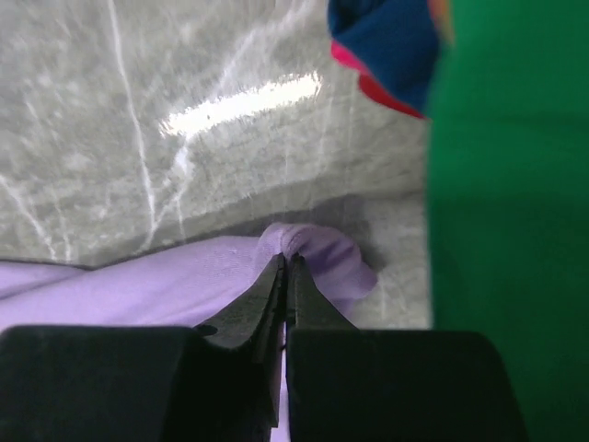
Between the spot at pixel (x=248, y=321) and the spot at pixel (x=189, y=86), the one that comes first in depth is the spot at pixel (x=248, y=321).
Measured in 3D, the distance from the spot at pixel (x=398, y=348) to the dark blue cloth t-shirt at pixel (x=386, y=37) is 9 cm.
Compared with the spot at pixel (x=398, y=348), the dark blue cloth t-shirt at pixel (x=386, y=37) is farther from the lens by 6 cm.
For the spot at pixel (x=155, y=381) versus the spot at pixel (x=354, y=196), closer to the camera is the spot at pixel (x=155, y=381).
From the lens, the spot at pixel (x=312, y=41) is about 16 cm away.
